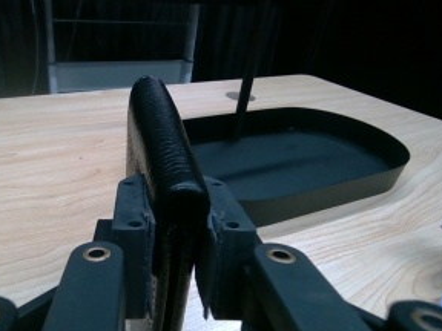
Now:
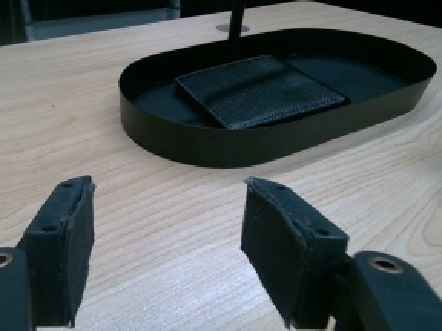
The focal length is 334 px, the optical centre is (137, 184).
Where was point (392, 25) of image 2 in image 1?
[381, 107]
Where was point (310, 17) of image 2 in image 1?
[310, 92]
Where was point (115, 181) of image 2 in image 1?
hidden
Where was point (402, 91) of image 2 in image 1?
[379, 175]
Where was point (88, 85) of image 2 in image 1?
[111, 140]
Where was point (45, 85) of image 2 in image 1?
[74, 136]
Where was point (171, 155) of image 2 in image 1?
hidden
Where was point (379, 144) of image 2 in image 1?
[358, 219]
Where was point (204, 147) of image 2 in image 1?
hidden
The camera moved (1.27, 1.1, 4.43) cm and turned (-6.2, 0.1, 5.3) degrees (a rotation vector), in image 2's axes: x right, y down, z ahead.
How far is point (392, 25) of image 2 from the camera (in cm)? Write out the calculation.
Match in image 1: (381, 107)
Lens distortion: small
With the camera's turn undone = (381, 107) rotated by (6.2, -0.1, -5.3) degrees = (379, 45)
Parallax in y = 45 - 25 = 20 px
Pixels from centre = 45 - 184 = -139 px
Depth = (focal length * move down - pixels from centre * move ahead) / parallax = (334 * 1.1 - (-139) * 4.43) / 20 = (367.4 - (-615.77)) / 20 = 983.17 / 20 = 49.2 cm
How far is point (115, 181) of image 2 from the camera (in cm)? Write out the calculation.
Match in image 1: hidden, so can't triangulate
Depth: about 22.1 cm
